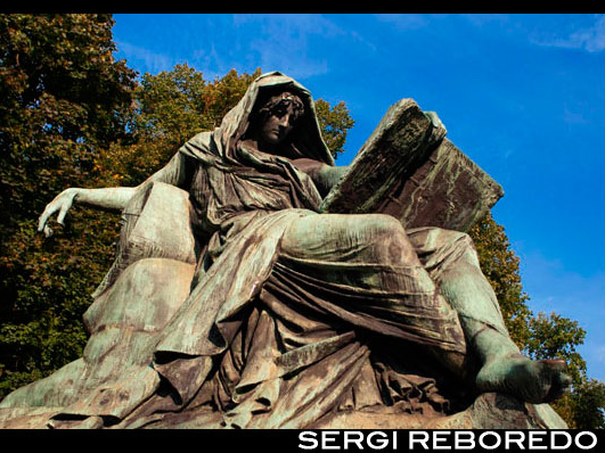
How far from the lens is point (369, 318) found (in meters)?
3.75

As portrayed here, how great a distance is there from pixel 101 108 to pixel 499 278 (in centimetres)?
998

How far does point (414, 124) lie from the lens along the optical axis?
155 inches

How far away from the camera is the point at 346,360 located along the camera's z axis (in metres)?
3.70

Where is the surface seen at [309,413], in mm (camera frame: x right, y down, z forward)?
(36, 975, 3432)

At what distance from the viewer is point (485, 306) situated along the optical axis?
3682mm

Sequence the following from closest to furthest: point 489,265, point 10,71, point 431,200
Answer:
point 431,200
point 10,71
point 489,265

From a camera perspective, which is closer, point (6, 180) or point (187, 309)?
point (187, 309)

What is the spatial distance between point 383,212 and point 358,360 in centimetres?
101

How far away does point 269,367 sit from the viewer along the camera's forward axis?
12.1 feet

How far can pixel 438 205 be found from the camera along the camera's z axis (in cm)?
429

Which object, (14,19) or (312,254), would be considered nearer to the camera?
(312,254)

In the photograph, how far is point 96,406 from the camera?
3502 mm

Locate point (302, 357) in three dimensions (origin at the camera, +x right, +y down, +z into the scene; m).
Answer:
(0.00, 0.73, 3.67)

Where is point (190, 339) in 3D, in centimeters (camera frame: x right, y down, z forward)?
(-63, 64, 374)

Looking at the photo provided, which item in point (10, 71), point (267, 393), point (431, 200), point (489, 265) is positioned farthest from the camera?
point (489, 265)

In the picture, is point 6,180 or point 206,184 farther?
point 6,180

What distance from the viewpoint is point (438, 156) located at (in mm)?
4183

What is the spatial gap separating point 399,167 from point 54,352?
32.3 ft

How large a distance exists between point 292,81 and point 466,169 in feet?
5.02

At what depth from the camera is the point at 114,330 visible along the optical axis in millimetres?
4118

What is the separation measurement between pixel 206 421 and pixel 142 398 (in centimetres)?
38

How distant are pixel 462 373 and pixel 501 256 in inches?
509
